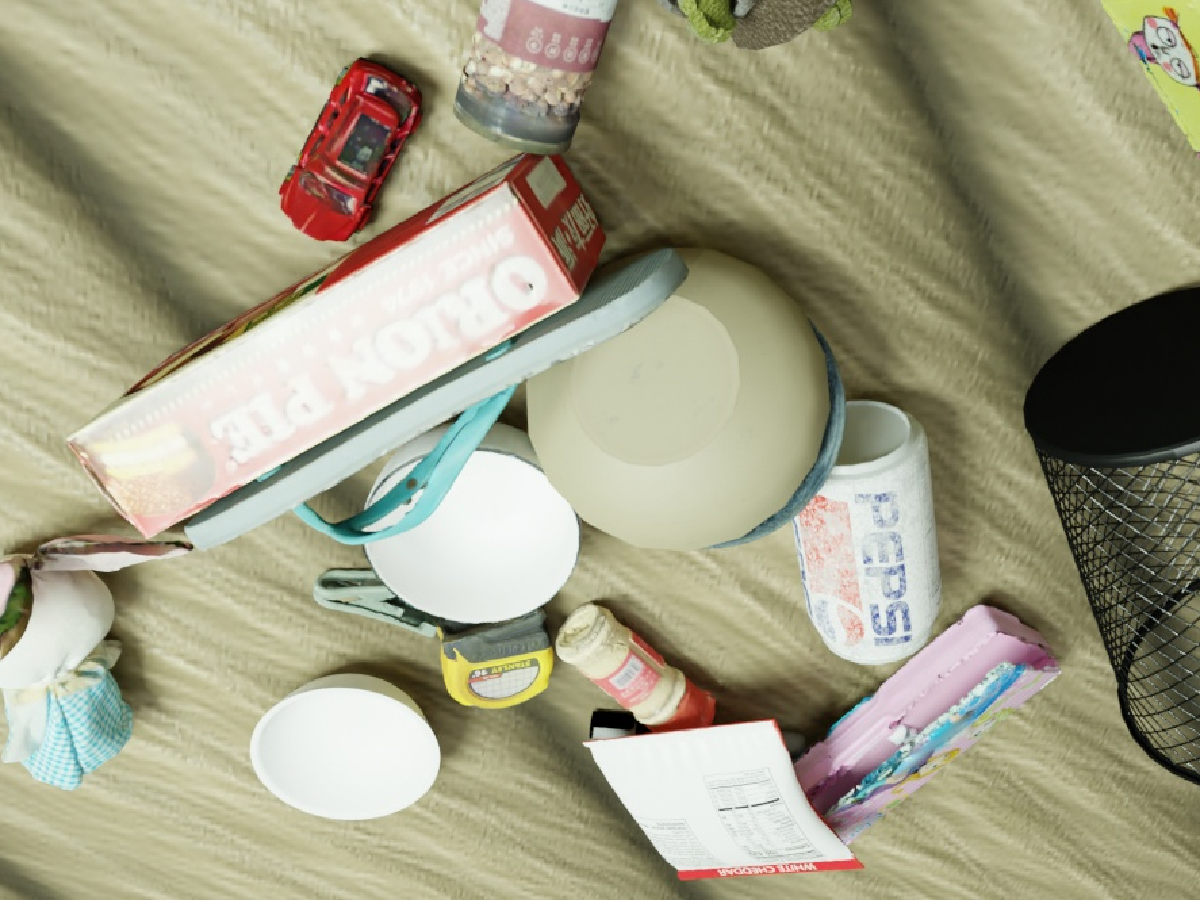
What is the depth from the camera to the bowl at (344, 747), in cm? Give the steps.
Opposite edges: (248, 749), (440, 749)
Real span across the view ≈ 11.8 cm
Span in the image = 440 - 248 = 192 px
Focal length ≈ 1240 px
Distance from the camera = focal length × real span / span in the image = 1240 × 11.8 / 192 = 76.2 cm
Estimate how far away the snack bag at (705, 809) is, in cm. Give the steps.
Opposite edges: (585, 745), (859, 867)
Real span across the view ≈ 18.4 cm
Span in the image = √((859 - 585)² + (867 - 745)²) = 300 px
Distance from the camera = focal length × real span / span in the image = 1240 × 18.4 / 300 = 76.1 cm
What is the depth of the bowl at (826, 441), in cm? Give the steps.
Opposite edges: (818, 328), (721, 549)
Real span across the view ≈ 12.6 cm
Span in the image = √((818 - 721)² + (549 - 328)²) = 241 px
Distance from the camera = focal length × real span / span in the image = 1240 × 12.6 / 241 = 64.8 cm
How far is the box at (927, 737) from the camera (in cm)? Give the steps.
Opposite edges: (813, 807), (1031, 628)
Real span across the view ≈ 18.0 cm
Span in the image = √((1031 - 813)² + (807 - 628)²) = 282 px
Distance from the camera = focal length × real span / span in the image = 1240 × 18.0 / 282 = 79.1 cm
